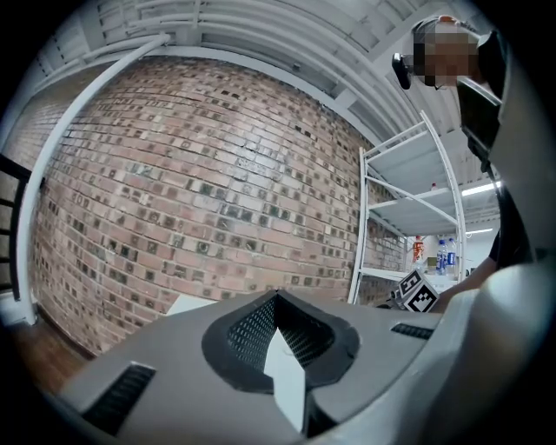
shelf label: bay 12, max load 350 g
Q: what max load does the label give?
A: 350 g
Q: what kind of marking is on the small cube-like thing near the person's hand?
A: it has a black and white square pattern, like a printed tracking marker.
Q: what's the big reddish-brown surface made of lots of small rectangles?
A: a brick wall
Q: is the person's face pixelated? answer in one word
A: yes
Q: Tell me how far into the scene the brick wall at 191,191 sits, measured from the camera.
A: approximately 19.9 inches
